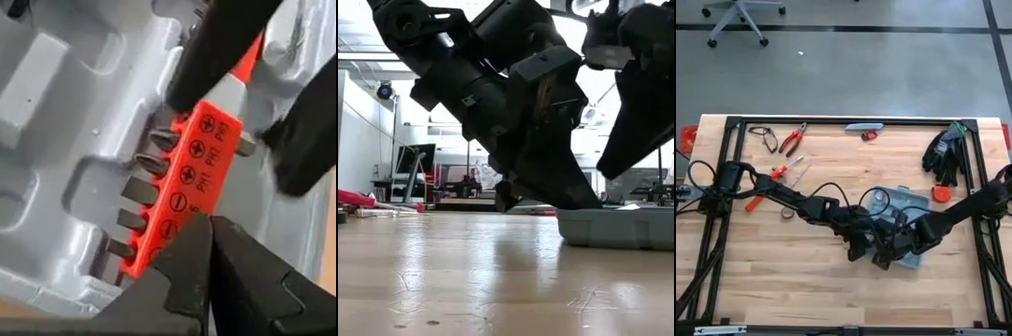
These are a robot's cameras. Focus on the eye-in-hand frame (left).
**Question:** please estimate depth for the surface at (185,307)
Reply in plain English.
**Answer:** From the viewpoint of this photo, the surface at (185,307) is 2.4 in away.

**Question:** Guess how far the surface at (248,322) is from the lens. Reply in plain English.
**Answer:** The distance between the lens and the surface at (248,322) is 2.6 in.

**Question:** Work out how far the surface at (170,246) is from the surface at (272,286). Reply in plain English.
**Answer:** The surface at (170,246) and the surface at (272,286) are 1.0 in apart.

**Question:** What is the distance between the surface at (32,328) and the surface at (244,327), measured point to point? Reply in plain English.
**Answer:** Going straight from the surface at (32,328) to the surface at (244,327) covers 1.7 in.

**Question:** What's the distance from my viewpoint to the surface at (272,286)? Reply in plain English.
**Answer:** The distance between the camera and the surface at (272,286) comes out to 2.7 in.

